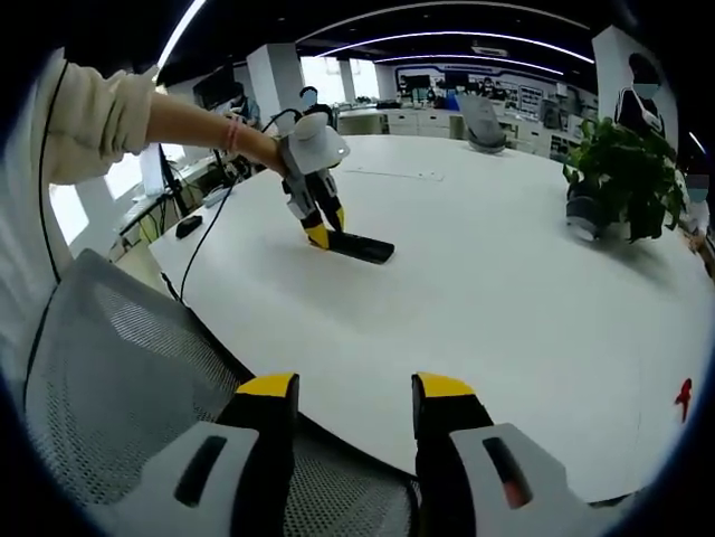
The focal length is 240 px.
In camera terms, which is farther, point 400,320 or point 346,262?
point 346,262

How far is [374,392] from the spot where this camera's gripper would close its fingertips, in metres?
0.102

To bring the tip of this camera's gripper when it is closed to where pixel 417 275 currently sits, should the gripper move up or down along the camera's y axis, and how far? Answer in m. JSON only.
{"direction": "up", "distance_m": 0.045}

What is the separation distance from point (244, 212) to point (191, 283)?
283 mm

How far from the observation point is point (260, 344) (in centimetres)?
26.6

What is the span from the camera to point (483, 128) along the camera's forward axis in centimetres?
120.0

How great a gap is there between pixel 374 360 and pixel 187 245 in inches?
22.70

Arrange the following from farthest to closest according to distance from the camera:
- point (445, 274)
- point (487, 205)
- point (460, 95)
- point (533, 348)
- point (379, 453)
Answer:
point (460, 95) > point (487, 205) > point (445, 274) > point (533, 348) > point (379, 453)

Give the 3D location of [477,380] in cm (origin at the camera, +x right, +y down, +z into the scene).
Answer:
(12.2, 11.3, 19.2)

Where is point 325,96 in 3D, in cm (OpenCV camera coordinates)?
(-67.5, -385.4, 423.6)

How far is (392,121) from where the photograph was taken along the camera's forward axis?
2435mm

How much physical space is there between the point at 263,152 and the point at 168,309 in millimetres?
280

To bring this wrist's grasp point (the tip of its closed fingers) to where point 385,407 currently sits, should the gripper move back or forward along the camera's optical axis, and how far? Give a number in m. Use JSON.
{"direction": "forward", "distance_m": 0.064}

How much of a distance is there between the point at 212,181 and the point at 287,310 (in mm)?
2377

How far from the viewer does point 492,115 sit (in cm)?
119.9

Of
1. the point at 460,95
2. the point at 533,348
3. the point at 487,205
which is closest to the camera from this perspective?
the point at 533,348

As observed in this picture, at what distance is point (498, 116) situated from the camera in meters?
1.778

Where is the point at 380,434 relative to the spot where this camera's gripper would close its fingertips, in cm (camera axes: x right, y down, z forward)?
(1.1, 9.4, 4.4)

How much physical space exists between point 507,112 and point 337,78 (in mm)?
3997

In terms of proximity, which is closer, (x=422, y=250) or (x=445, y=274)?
(x=445, y=274)

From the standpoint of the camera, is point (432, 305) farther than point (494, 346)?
Yes

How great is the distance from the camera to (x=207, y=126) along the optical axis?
0.223 m

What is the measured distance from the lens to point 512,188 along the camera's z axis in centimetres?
49.1

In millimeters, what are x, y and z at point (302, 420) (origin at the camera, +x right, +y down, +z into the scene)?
(-53, 151, 195)

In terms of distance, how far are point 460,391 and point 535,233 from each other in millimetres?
410

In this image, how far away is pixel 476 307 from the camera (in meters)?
0.259

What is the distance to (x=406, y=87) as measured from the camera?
413.5 centimetres
